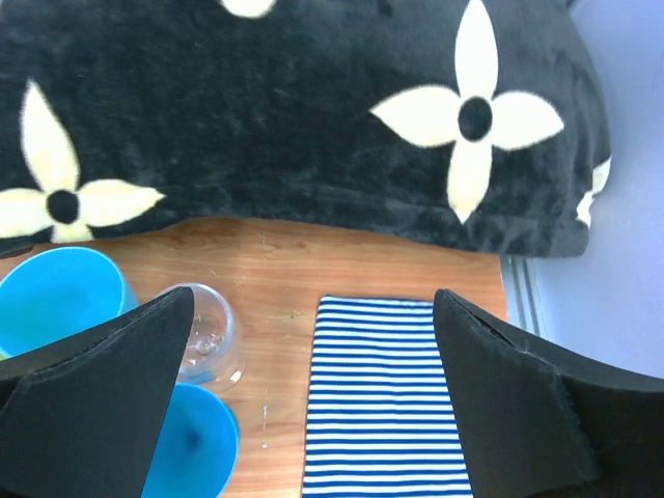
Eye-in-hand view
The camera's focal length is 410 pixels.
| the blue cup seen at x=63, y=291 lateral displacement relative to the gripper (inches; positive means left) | 8 |
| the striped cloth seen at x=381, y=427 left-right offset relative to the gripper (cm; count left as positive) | -6 |
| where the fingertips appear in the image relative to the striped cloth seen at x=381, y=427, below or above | above |
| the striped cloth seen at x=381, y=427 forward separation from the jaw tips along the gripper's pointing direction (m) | 0.05 |
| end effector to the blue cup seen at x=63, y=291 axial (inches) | 4 |
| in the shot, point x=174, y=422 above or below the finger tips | below |
